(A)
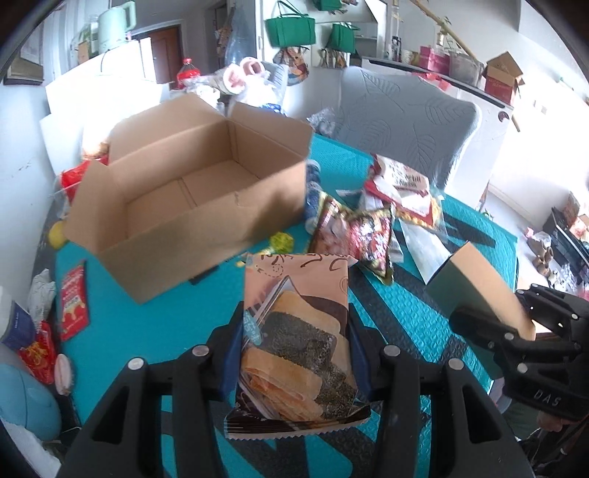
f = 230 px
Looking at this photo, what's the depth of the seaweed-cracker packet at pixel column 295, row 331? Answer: 9.4 cm
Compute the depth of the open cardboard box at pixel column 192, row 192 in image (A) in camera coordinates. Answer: 33.6 cm
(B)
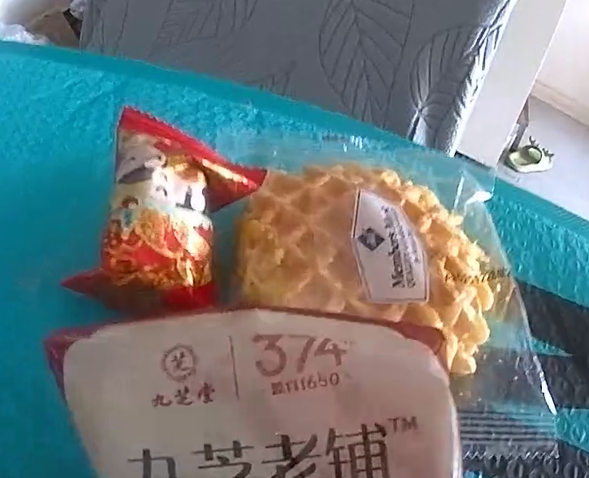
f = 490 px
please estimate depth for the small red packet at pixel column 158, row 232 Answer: 13.3 cm
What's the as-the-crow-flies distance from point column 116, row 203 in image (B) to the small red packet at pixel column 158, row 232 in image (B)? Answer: 1.6 cm
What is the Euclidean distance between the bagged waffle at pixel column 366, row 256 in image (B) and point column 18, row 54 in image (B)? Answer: 26.6 cm
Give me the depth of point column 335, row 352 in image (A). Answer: 9.0 cm
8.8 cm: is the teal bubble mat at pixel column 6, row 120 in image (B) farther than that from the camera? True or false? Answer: True
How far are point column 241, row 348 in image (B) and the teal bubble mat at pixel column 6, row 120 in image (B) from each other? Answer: 19.9 cm
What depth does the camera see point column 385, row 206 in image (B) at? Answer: 15.4 cm
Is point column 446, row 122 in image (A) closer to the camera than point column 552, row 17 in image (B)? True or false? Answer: True
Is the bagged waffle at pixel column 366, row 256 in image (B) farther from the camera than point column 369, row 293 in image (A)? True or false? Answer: False
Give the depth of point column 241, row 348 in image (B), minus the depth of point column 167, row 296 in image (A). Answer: -11.6 cm
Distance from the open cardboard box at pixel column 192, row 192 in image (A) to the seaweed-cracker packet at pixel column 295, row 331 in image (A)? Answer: 32.1 cm
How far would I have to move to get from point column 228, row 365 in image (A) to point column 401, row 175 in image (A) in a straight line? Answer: 30.4 cm
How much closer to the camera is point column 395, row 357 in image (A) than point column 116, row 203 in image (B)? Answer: 6.4 cm
